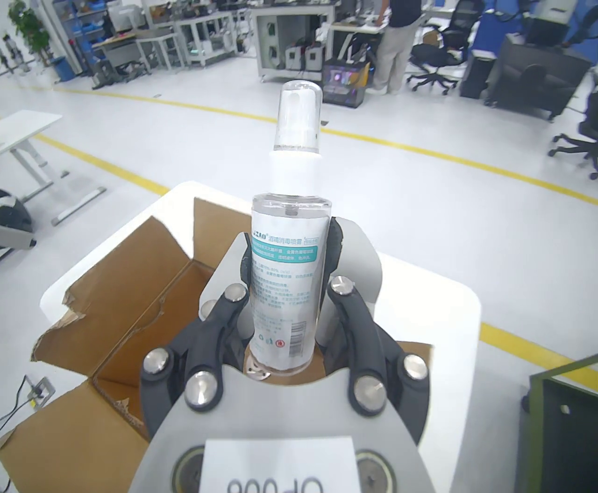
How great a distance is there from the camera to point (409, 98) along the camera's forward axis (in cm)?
273.1

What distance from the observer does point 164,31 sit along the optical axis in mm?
3764

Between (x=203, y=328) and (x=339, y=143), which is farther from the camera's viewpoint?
(x=339, y=143)

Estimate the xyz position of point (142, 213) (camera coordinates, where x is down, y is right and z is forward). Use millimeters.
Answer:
(-83, -508, 759)

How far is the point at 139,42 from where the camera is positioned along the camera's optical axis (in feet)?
12.431

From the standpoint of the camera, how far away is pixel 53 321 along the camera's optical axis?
521 millimetres

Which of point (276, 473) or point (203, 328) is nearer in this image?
point (276, 473)

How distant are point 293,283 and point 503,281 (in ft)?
4.973

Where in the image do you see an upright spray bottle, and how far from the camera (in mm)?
[287,276], 108 mm

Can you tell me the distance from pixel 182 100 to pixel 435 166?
330.4 cm

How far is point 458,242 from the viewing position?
128.9 centimetres

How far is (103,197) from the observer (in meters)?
1.812

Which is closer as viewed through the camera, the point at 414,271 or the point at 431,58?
the point at 414,271

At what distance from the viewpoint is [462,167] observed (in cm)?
175.8

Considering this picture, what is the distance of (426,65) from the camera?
2.852m

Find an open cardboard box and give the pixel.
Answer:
[117, 289]

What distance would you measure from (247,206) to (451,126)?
8.434 ft

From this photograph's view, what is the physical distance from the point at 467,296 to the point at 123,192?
2308mm

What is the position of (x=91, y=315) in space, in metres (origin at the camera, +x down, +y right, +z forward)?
(0.105, -0.267, 0.288)
